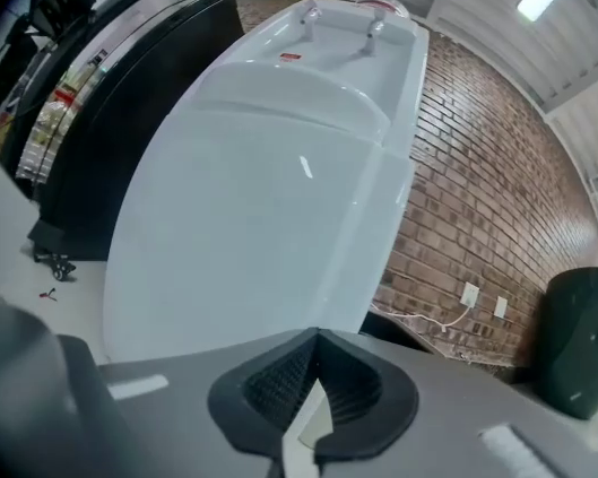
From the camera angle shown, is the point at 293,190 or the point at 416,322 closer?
the point at 293,190

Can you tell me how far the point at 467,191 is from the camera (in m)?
0.497

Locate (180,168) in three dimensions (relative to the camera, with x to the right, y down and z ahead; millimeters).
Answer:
(-121, -71, 152)

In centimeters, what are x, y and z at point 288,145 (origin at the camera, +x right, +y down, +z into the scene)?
(-1.0, -8.1, 13.9)

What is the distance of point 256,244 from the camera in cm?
13.6

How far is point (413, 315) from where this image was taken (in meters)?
0.474

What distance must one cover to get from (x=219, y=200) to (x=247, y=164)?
0.039 metres

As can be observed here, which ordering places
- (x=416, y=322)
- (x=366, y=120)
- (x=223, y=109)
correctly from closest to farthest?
(x=366, y=120) → (x=223, y=109) → (x=416, y=322)

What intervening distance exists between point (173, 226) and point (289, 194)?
0.382ft

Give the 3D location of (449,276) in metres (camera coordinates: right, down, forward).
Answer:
(0.544, 0.133, 0.475)

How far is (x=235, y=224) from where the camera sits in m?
0.140

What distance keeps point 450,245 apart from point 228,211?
2.309ft

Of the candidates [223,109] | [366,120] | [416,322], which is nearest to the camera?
[366,120]

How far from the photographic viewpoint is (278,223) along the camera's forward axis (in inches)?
5.33

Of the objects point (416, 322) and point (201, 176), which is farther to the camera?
point (416, 322)

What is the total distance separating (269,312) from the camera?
130mm

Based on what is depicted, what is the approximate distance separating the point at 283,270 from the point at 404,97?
22.7 cm

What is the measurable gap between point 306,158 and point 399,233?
19.64 inches

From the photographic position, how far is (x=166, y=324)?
0.466 feet

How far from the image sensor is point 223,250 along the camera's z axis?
140 mm

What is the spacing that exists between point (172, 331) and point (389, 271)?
1.820 ft

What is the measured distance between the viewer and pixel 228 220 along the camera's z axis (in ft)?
0.463

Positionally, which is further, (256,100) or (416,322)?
(416,322)
